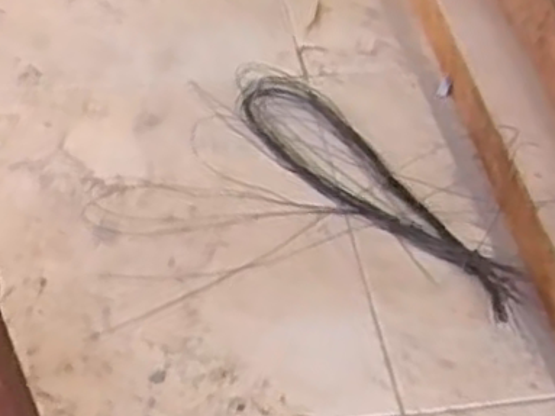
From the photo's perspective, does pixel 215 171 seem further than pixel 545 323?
Yes

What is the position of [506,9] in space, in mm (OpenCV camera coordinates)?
(248, -213, 980)

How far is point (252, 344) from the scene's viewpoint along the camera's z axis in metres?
0.727

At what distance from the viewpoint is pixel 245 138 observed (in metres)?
0.945

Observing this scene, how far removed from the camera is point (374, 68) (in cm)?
107.3

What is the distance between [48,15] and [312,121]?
408 millimetres

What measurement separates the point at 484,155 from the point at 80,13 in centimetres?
57.5

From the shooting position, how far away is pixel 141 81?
41.12 inches

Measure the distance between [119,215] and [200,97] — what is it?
202mm

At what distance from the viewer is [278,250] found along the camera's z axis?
2.669 ft

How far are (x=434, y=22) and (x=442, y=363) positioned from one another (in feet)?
1.765

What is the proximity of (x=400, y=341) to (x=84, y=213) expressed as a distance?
12.47 inches

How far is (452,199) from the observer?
838 mm

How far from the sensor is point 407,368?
2.327 ft

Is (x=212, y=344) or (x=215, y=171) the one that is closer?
(x=212, y=344)

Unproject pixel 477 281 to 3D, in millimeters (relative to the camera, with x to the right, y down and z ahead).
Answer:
(173, 64, 769)

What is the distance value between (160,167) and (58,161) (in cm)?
9.9

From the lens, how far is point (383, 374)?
699mm

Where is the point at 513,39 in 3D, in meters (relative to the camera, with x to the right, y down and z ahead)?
(0.252, -0.178, 0.964)

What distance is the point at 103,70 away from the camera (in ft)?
3.494
